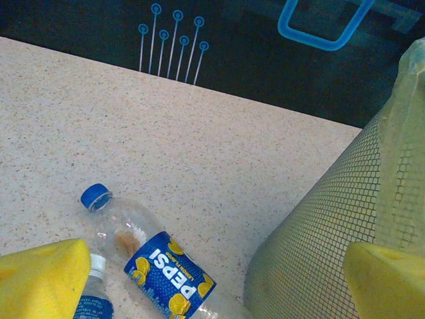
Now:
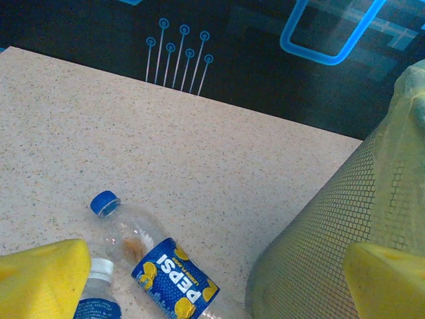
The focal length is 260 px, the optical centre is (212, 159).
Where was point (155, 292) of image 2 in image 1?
[149, 288]
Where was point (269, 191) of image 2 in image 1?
[268, 182]
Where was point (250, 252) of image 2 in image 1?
[248, 245]
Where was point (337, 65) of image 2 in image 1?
[337, 50]
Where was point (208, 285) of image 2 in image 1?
[203, 280]
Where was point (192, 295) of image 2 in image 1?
[186, 291]
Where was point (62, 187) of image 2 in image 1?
[53, 181]
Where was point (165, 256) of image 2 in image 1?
[158, 250]
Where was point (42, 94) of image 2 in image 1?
[31, 85]
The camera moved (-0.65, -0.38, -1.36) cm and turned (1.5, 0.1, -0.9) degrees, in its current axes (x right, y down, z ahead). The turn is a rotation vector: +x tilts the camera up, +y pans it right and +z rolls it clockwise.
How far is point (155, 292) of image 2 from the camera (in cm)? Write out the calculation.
Match in image 1: (149, 288)
Lens distortion: small
Corrected for the turn = (149, 288) rotated by (-1.5, -0.1, 0.9) degrees = (146, 296)
Disparity in x = 146 − 155 = -9 px, too small to triangulate
Estimated depth ≈ 25.2 cm
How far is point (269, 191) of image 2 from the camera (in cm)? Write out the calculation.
Match in image 1: (268, 182)
Lens distortion: small
Corrected for the turn = (268, 182) rotated by (-1.5, -0.1, 0.9) degrees = (267, 190)
Disparity in x = 267 − 269 = -2 px, too small to triangulate
Estimated depth ≈ 43.5 cm
